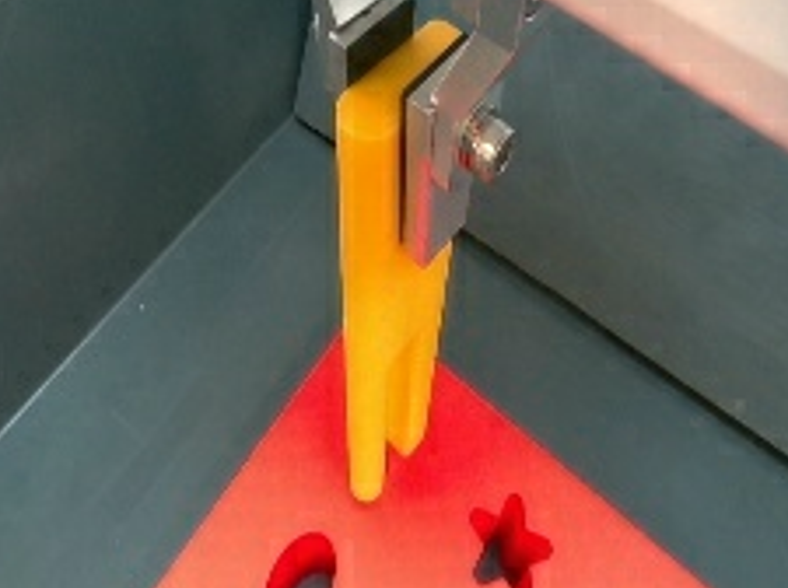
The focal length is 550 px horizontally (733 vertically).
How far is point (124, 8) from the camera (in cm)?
31.7
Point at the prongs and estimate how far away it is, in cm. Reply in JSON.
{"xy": [376, 467], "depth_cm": 22.5}
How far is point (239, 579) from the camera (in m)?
0.24
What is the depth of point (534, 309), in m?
0.37
